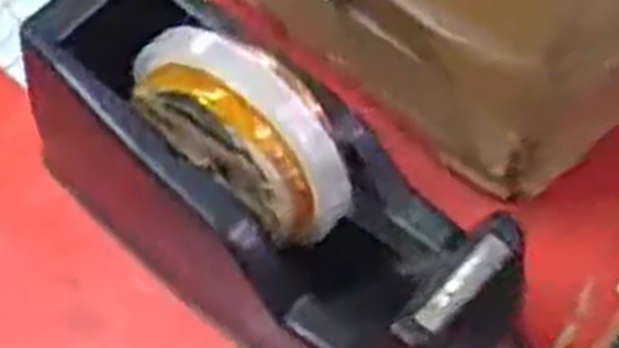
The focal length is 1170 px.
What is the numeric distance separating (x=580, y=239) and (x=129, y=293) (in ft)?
0.586

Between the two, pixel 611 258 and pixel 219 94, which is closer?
pixel 219 94

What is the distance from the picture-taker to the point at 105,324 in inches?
18.08

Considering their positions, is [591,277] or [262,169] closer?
[262,169]

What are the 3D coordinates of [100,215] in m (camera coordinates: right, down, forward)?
(-0.086, 0.017, 0.477)

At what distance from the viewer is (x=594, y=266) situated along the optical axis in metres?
0.466

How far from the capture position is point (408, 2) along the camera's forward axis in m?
0.404

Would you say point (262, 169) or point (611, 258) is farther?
point (611, 258)

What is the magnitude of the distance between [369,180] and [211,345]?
0.093 m

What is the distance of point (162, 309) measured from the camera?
459mm

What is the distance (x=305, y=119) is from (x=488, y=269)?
76 millimetres

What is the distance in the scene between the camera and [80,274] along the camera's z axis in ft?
1.545

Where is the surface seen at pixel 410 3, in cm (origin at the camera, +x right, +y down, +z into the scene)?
(3.4, -5.8, 40.5)

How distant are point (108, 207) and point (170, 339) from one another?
0.062 m

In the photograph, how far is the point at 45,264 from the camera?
47.6 centimetres

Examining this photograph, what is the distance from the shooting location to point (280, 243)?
1.303 feet

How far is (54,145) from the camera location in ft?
1.573

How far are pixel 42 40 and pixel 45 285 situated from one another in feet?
0.363

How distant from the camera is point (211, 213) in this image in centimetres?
40.0

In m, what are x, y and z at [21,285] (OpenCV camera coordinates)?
(-0.118, 0.046, 0.473)
